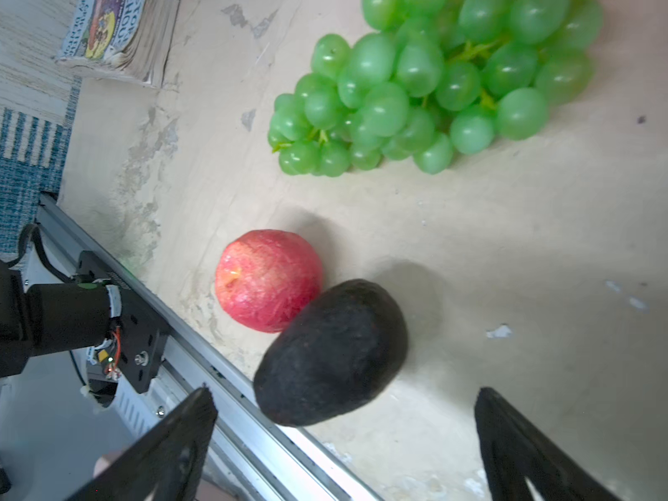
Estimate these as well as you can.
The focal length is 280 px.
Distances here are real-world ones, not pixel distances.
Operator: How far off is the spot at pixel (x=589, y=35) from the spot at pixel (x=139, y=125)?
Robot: Straight line: 38.9 cm.
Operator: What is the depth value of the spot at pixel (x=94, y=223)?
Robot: Estimated at 36.9 cm.
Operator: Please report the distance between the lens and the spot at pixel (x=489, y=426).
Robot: I'd say 8.4 cm.
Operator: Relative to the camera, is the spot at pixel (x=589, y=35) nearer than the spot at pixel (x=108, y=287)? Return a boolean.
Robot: True
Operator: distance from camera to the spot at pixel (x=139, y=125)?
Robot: Depth: 32.4 cm.
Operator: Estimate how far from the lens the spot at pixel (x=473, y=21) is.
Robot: 10.5 cm.
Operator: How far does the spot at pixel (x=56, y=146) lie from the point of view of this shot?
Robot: Looks like 47.7 cm.
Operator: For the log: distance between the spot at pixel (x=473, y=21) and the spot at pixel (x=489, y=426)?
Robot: It comes to 13.4 cm.
